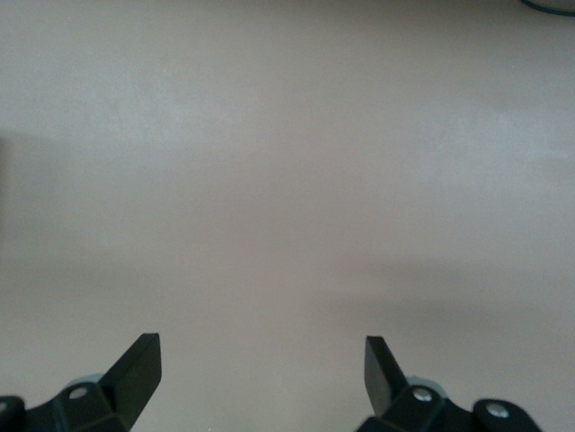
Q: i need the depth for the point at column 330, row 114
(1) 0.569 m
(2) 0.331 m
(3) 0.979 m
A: 1
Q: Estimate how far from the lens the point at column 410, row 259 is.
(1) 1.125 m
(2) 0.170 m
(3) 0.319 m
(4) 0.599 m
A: 4
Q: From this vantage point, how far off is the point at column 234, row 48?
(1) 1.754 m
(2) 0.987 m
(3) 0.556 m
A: 3
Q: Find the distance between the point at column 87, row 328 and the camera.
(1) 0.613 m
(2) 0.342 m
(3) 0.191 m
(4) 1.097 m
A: 1
